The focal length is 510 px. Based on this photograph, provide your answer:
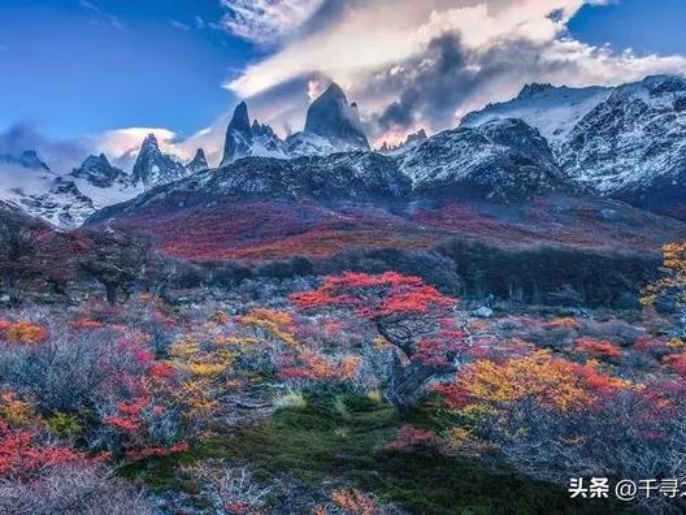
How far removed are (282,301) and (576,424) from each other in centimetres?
2716

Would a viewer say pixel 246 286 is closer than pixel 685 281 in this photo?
No

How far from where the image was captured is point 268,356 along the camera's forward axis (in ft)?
57.0

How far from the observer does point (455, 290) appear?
4403cm

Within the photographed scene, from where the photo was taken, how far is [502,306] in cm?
4046

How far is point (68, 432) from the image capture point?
8567 mm

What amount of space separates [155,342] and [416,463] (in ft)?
35.2

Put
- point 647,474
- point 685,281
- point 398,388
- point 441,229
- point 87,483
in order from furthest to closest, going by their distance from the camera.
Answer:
point 441,229 > point 685,281 > point 398,388 > point 647,474 > point 87,483

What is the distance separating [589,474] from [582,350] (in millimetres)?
16239

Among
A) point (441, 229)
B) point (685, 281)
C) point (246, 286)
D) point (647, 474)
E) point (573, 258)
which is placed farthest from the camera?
point (441, 229)

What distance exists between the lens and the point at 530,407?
9.73m

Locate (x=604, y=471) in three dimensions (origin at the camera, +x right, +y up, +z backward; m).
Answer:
(4.15, -3.39, -8.21)

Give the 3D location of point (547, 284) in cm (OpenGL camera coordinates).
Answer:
(1825, -239, -4605)

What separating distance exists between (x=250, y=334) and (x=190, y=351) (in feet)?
21.1

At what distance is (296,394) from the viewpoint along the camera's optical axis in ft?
45.3

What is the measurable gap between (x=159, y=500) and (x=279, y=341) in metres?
12.1

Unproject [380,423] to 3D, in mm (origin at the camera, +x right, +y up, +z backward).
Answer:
(896, -4048, -12407)

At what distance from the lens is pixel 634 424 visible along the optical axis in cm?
881

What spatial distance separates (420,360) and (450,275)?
33494 millimetres

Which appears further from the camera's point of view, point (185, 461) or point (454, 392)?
point (454, 392)

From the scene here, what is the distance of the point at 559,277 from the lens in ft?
152

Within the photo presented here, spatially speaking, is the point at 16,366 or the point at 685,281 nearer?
the point at 16,366

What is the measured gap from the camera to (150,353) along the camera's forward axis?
42.7ft
